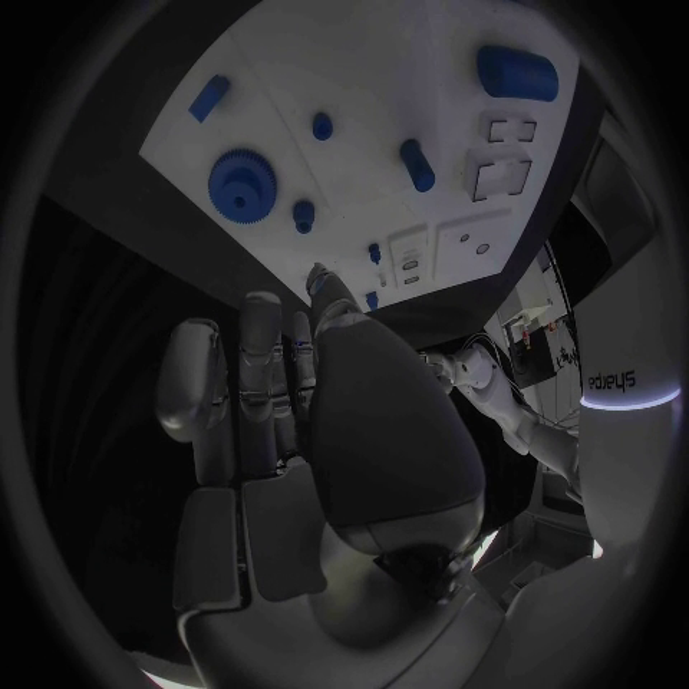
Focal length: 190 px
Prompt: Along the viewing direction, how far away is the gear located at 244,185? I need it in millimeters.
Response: 124

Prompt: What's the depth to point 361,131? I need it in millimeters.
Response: 109

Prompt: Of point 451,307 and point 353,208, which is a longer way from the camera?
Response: point 451,307

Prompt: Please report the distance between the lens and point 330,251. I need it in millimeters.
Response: 238

